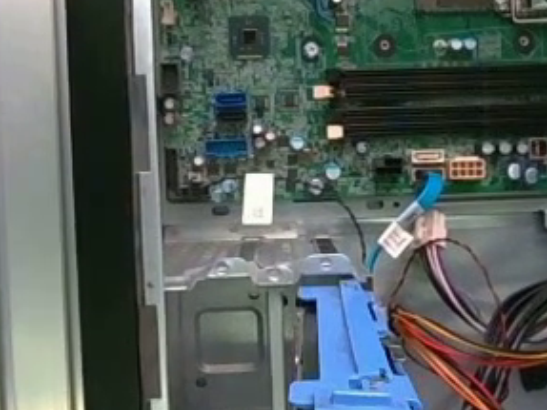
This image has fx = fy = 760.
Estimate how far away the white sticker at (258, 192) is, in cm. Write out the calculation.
Real size ≈ 2.3 cm
Opposite edges: (258, 174), (258, 224)
Size in the image = 224 - 174 = 50 px
Distance = focal length * real size / size in the image = 760 * 2.3 / 50 = 35.0 cm
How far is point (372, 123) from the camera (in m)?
0.394
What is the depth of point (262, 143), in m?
0.388
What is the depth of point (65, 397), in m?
0.417
